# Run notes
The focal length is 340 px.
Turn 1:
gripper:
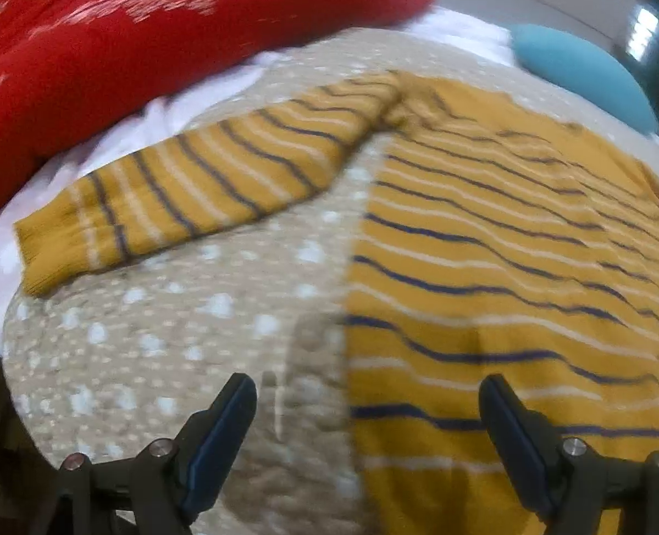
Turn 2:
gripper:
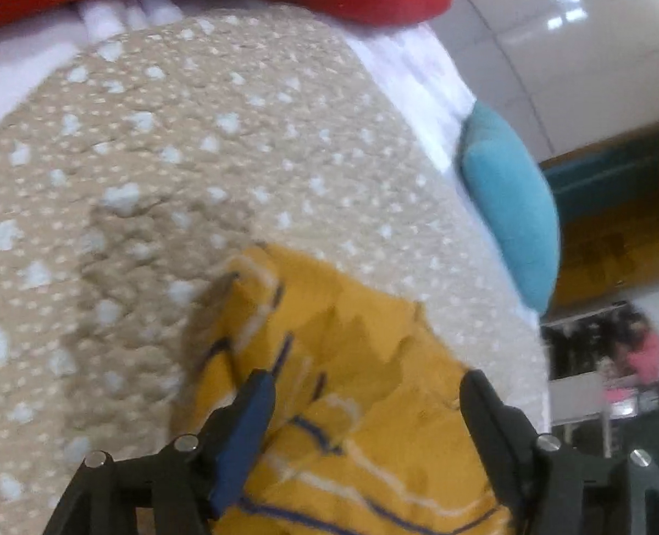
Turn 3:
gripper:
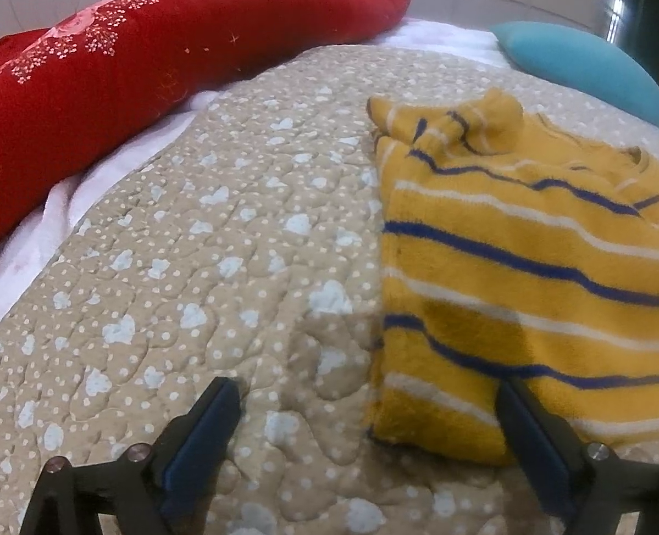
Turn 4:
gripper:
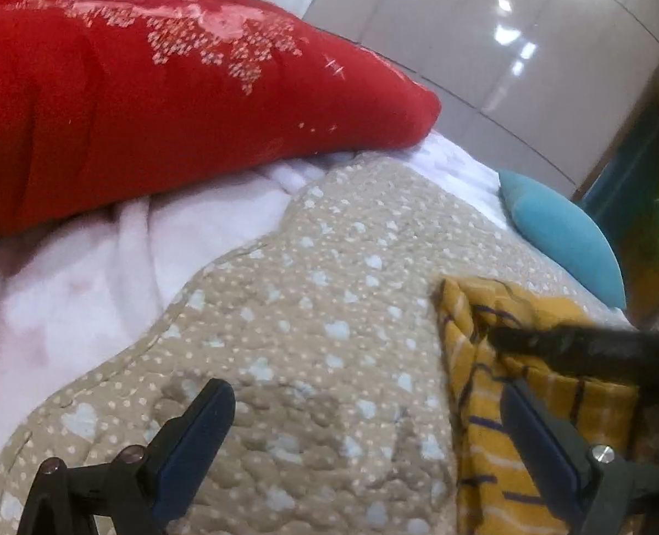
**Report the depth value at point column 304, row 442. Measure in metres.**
About 0.151 meters.

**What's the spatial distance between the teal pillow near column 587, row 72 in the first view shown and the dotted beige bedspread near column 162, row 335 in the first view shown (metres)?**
approx 0.904 meters

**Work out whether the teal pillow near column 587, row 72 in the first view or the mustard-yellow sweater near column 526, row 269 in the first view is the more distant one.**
The teal pillow, I'd say.

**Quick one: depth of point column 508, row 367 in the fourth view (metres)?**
Depth: 0.207 meters.

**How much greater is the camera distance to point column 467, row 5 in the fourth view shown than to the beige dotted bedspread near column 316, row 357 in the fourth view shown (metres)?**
Something like 1.257 meters.

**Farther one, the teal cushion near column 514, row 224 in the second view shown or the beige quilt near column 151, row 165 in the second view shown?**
Looks like the teal cushion.

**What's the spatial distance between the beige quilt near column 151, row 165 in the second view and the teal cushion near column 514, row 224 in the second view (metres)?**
Somewhere around 0.624 meters.

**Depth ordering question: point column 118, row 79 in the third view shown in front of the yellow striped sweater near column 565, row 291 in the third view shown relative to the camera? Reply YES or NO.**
NO

